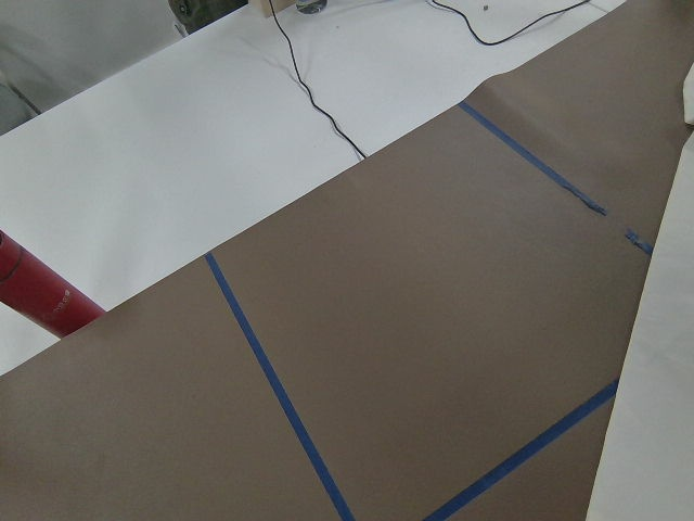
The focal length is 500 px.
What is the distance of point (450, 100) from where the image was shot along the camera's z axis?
0.86m

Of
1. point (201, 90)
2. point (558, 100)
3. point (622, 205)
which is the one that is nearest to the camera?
point (622, 205)

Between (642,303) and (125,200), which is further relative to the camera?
(125,200)

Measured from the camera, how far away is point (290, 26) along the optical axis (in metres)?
1.08

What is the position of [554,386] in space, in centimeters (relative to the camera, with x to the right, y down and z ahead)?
(19.4, 11.6, 47.3)

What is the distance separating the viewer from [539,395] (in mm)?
472

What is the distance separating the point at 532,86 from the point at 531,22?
327mm

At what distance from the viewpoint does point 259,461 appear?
491mm

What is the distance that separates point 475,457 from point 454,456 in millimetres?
18

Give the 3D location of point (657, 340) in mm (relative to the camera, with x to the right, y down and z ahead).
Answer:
(293, 73, 475)

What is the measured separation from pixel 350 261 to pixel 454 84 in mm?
460

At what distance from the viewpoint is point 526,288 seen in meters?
0.53

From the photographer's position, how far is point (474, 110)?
0.69 metres

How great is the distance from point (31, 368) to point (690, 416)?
697mm

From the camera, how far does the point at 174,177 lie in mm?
901

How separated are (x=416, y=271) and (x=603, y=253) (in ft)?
0.65

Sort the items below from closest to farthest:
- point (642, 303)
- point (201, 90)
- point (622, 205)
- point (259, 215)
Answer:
point (642, 303)
point (622, 205)
point (259, 215)
point (201, 90)

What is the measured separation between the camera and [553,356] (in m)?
0.49

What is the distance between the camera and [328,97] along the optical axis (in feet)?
3.05

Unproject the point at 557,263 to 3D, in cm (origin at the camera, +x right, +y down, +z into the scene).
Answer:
(22.5, 0.0, 54.1)

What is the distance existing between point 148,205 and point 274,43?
1.458 feet

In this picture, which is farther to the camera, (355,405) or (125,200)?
(125,200)

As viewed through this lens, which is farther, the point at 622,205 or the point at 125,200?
the point at 125,200
